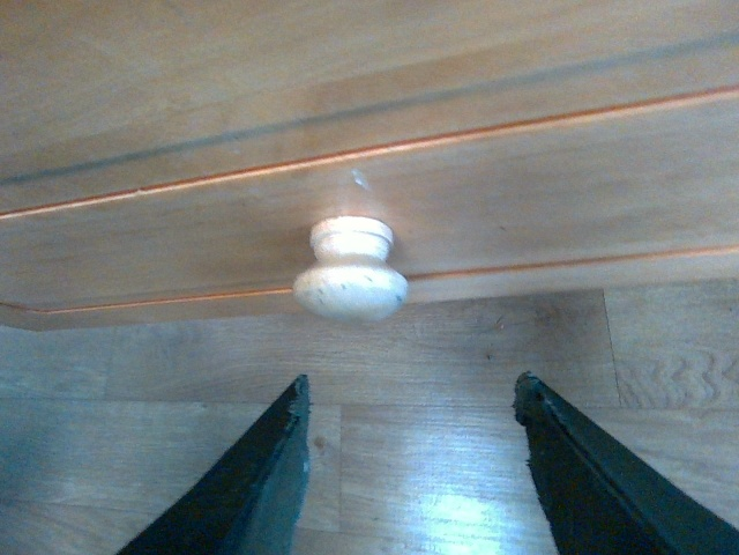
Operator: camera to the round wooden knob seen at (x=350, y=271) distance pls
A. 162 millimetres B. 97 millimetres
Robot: B. 97 millimetres
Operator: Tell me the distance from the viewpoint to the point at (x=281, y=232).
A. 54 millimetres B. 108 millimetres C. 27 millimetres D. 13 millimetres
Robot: B. 108 millimetres
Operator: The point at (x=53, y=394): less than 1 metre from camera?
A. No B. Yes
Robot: B. Yes
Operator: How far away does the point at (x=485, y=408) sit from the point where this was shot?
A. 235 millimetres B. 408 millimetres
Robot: B. 408 millimetres
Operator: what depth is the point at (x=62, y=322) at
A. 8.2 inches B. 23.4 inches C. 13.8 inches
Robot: A. 8.2 inches
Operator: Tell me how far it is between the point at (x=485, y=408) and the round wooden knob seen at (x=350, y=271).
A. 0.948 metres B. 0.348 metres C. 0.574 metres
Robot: B. 0.348 metres
